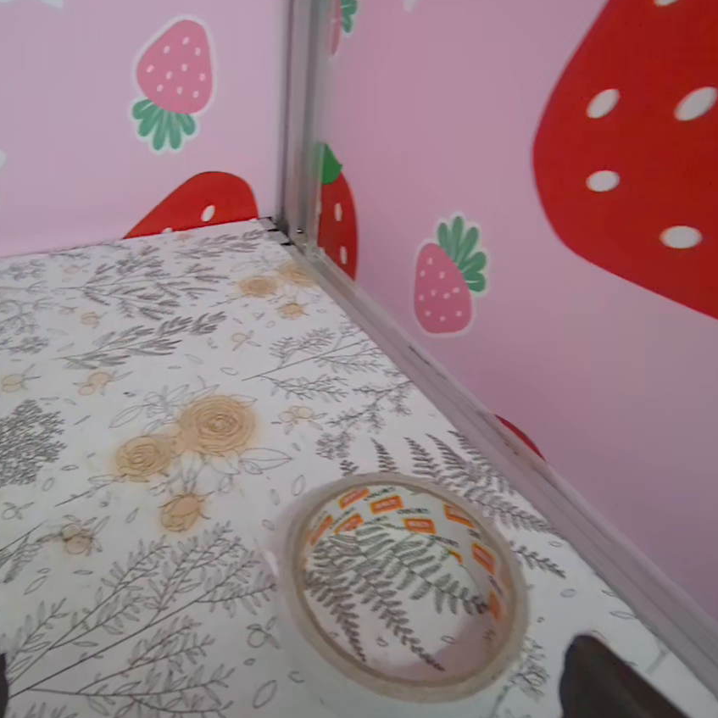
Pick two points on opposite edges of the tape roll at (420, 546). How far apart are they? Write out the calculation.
Real size ~ 8.8 cm
Opposite edges: (281, 620), (526, 592)
Size in the image = sqrt((526 - 281)**2 + (620 - 592)**2) = 247 px
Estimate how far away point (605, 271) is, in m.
0.28
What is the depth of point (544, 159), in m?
0.30
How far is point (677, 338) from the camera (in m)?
0.25
